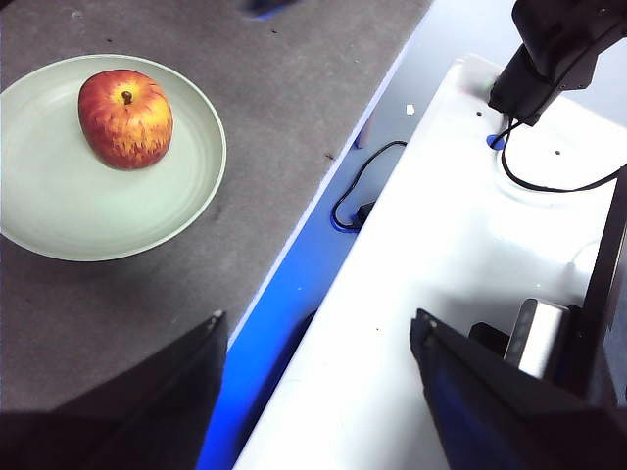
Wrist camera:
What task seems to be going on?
Picking or placing fruit

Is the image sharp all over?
No, the gripper at the bottom edge is blurry

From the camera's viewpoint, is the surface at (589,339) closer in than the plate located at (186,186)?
yes

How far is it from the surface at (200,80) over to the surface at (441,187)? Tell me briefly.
Straight line: 25.6 cm.

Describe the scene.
A red and yellow apple sits on a pale green plate on a dark grey surface. To the right is a white surface with black cables and dark equipment, with a blue strip of floor or gap between the two surfaces. Dark, blurry gripper fingers show at the bottom edge.

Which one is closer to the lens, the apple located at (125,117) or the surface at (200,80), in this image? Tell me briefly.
That would be the apple located at (125,117).

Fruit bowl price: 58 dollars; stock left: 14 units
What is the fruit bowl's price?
58 dollars

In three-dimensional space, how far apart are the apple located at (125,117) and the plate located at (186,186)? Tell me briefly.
Estimated: 7.1 cm.

